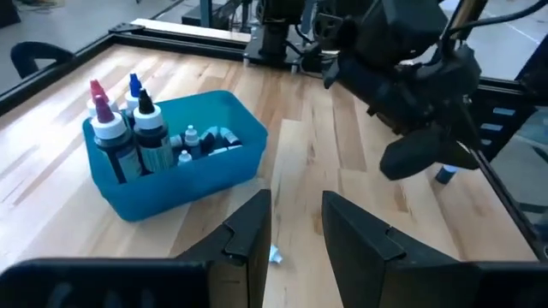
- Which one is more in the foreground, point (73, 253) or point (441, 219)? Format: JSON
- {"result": "point (73, 253)"}
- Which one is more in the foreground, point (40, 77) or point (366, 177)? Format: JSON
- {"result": "point (366, 177)"}
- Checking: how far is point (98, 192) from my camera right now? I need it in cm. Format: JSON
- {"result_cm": 31.9}
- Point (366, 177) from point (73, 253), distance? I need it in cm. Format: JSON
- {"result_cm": 35.0}
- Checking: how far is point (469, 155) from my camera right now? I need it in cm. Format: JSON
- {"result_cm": 32.7}
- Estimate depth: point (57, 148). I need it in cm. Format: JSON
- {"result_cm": 36.6}
